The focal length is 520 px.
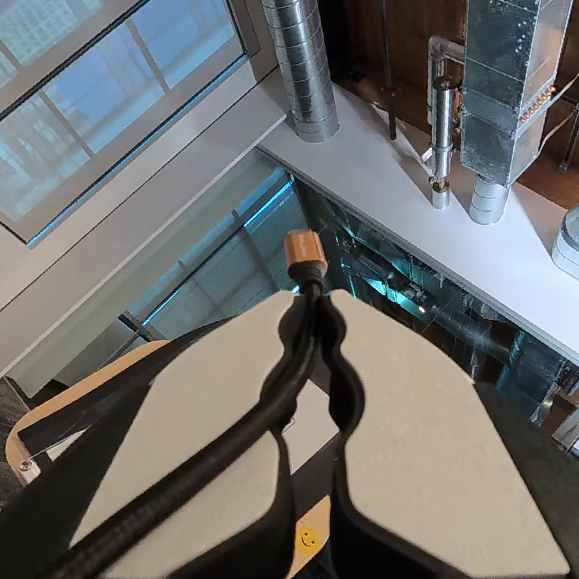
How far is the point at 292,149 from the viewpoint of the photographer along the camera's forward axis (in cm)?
390.0

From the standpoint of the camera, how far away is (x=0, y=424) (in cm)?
295.7

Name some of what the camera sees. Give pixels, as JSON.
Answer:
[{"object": "orange-tipped cable", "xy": [304, 256]}, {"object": "braided cable", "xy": [167, 479]}]

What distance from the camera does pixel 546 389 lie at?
4.352 meters

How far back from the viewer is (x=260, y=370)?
9.9cm

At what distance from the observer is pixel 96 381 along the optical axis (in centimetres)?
65.4

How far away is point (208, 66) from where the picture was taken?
384.5 cm
